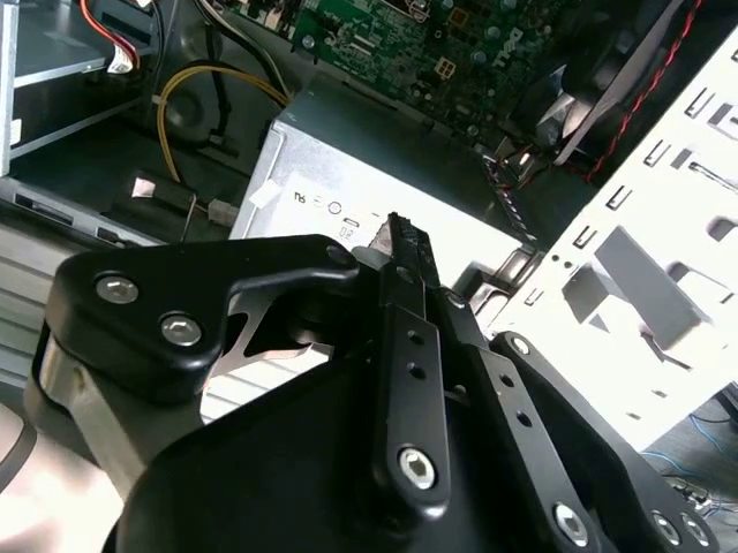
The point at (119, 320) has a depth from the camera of 7.1 cm.
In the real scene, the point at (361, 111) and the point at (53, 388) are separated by 25.5 cm, point to point.
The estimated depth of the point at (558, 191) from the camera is 23.6 cm.
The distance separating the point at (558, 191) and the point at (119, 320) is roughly 22.1 cm.
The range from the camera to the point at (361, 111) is 29.7 cm.
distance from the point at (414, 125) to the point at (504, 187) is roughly 8.9 cm
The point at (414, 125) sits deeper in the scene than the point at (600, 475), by 24.9 cm.
